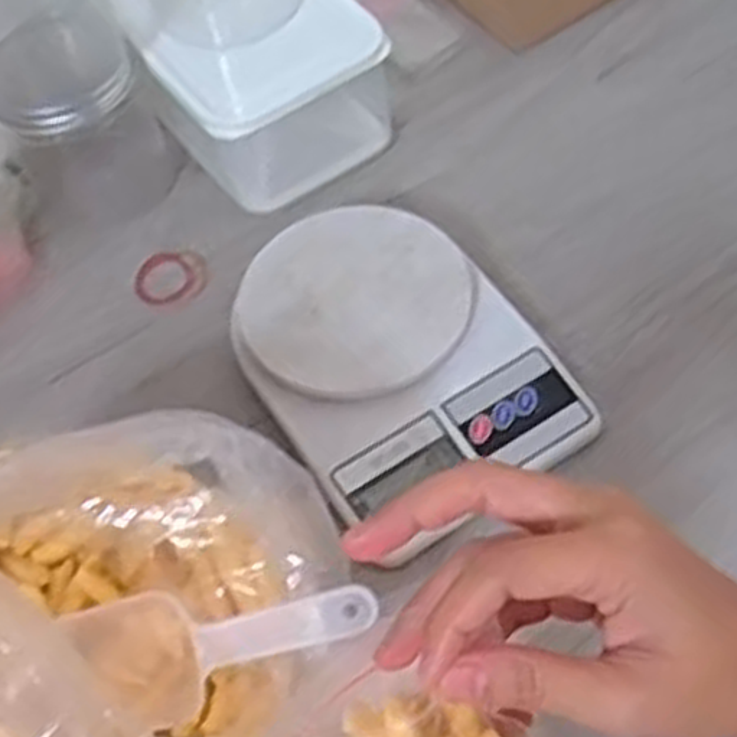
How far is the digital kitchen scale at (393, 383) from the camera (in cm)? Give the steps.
Opposite edges: (348, 206), (528, 469)
Real span ≈ 18.6 cm
Span in pixels = √((528 - 348)² + (469 - 206)²) = 319 px
Focal length ≈ 1100 px
Distance = focal length × real span / span in pixels = 1100 × 18.6 / 319 = 64.1 cm
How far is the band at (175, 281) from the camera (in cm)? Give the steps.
Opposite edges: (133, 279), (207, 279)
Real span ≈ 4.7 cm
Span in pixels = 207 - 133 = 74 px
Distance = focal length × real span / span in pixels = 1100 × 4.7 / 74 = 69.9 cm
